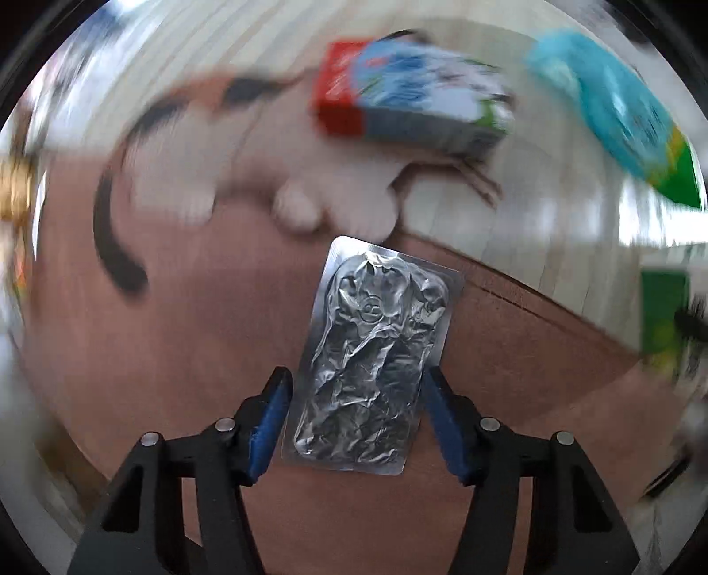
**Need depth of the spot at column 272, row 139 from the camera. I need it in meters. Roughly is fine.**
0.12 meters

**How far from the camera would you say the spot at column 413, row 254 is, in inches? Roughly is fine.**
5 inches

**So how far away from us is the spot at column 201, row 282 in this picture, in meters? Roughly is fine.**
0.13 meters

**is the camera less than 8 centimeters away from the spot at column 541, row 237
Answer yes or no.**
No

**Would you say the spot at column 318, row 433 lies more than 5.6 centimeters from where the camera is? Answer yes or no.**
Yes

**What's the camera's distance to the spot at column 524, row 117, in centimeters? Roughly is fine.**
12 centimeters

